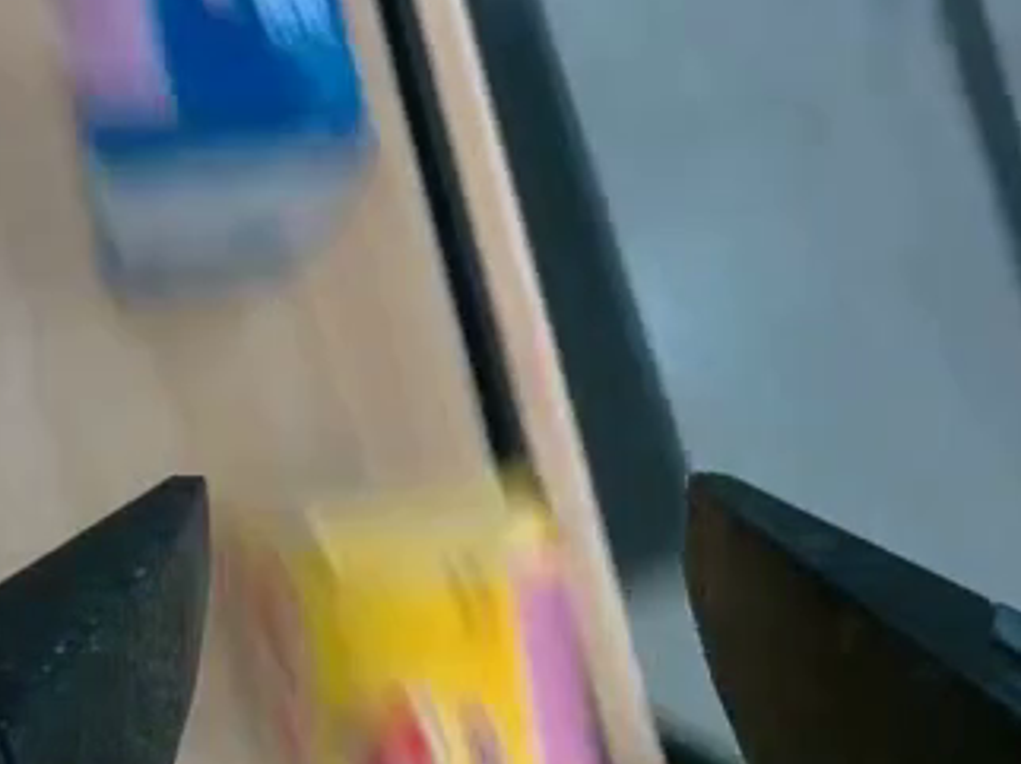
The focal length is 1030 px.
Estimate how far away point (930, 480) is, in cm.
129.8
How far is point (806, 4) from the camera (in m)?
1.340
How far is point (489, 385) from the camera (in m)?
0.286
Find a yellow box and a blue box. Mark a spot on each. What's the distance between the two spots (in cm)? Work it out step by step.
Yellow box: pixel (435, 711), depth ≈ 13.9 cm
Blue box: pixel (198, 23), depth ≈ 14.6 cm
Difference in the image plane ≈ 10.1 cm
Depth difference = 14.6 − 13.9 = 0.7 cm
Distance = √(difference in the image plane² + depth difference²) = √(10.1² + 0.7²) = 10.1 cm
